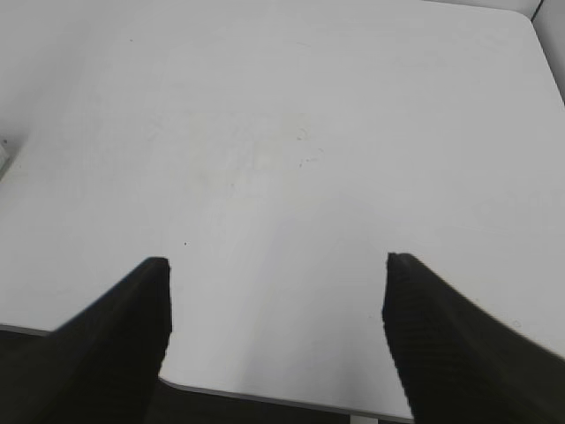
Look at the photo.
[request] Now find how far the surface at 181,130 is from the surface at 211,121. Measure in m.
[reply] 0.035 meters
[request] Give me the range from the camera to the surface at 188,209. Measure in m.
[reply] 0.417 meters
[request] Estimate the distance from the camera to the surface at 365,78. Measure in m.
[reply] 0.553 meters
[request] i need the depth for the surface at 49,357
Measure in m.
[reply] 0.073 meters
[request] Can you tell me which is farther away, the surface at 38,305 or the surface at 211,121?
[reply] the surface at 211,121
